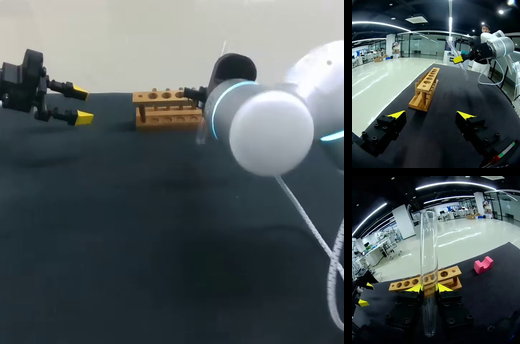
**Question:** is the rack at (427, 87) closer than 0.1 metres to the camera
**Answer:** No

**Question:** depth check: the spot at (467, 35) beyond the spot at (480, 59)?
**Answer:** Yes

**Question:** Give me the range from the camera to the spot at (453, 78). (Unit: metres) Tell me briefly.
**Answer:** From where the picture was taken, the spot at (453, 78) is about 0.55 metres away.

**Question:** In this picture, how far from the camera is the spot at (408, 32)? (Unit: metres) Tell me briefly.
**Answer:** Looking through the camera, the spot at (408, 32) is about 4.80 metres away.

